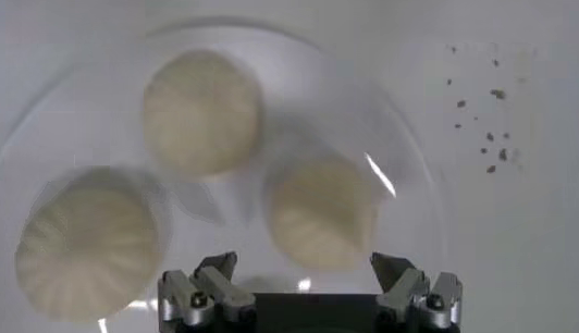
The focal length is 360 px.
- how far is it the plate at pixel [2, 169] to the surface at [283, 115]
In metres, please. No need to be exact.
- 0.19m
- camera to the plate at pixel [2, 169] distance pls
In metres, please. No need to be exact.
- 0.22m
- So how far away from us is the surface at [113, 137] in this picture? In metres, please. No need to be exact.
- 0.25m
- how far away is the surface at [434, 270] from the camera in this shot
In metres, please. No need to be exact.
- 0.29m
